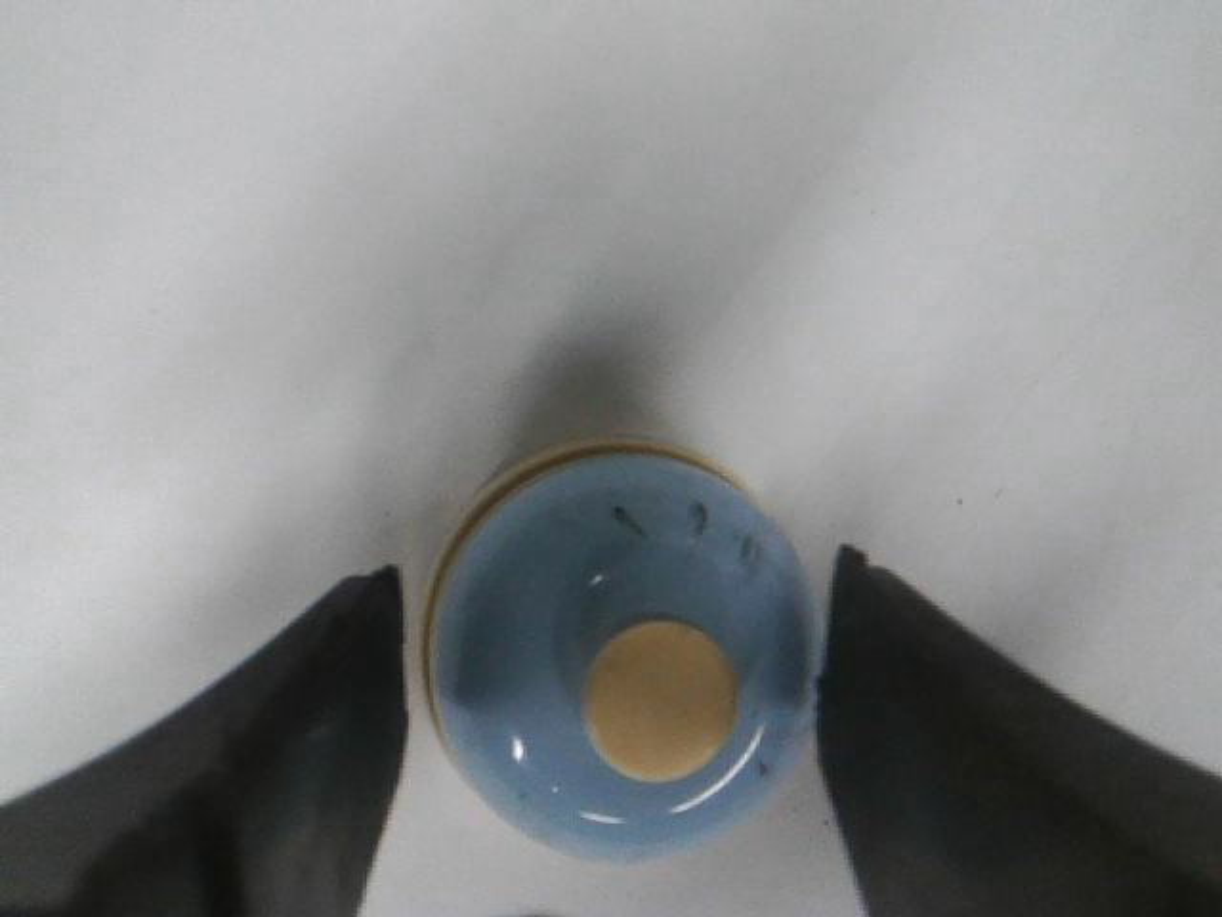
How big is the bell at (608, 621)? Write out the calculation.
Physical span ≈ 5.9 cm
Opposite edges: (538, 455), (700, 839)
Apparent span = √((700 - 538)² + (839 - 455)²) = 417 px
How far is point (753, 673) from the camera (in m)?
0.123
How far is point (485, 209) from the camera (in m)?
0.154
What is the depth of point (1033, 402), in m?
0.165
